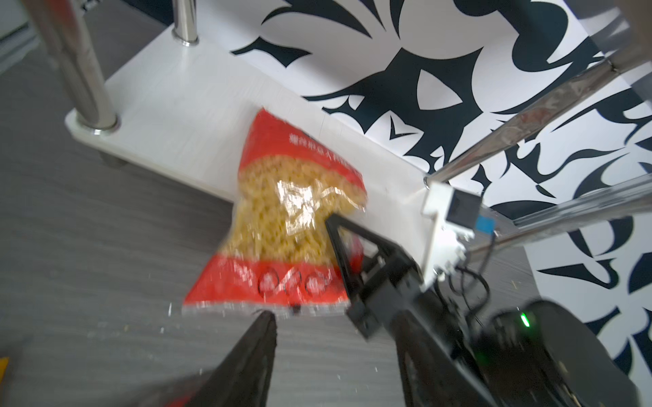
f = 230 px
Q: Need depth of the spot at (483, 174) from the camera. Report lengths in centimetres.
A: Approximately 63.7 cm.
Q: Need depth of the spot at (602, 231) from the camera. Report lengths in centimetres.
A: Approximately 62.6 cm.
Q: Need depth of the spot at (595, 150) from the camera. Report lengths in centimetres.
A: Approximately 54.0 cm.
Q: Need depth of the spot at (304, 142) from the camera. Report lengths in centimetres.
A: Approximately 26.0 cm.
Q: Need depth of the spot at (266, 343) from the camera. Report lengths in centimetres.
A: Approximately 8.2 cm.
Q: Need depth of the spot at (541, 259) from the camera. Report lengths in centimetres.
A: Approximately 72.3 cm.
